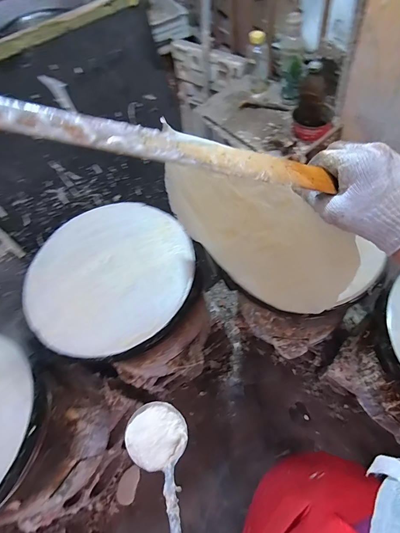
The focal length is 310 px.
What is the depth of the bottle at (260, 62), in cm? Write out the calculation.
Opposite edges: (256, 29), (260, 93)
Actual size: about 21.2 cm
Size in the image = sqrt((260 - 256)^2 + (93 - 29)^2) = 64 px
Distance = focal length * actual size / size in the image = 310 * 21.2 / 64 = 102.7 cm
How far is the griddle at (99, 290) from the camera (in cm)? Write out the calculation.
Opposite edges: (23, 282), (193, 282)
Actual size: about 39.5 cm
Size in the image = 193 - 23 = 170 px
Distance = focal length * actual size / size in the image = 310 * 39.5 / 170 = 72.0 cm
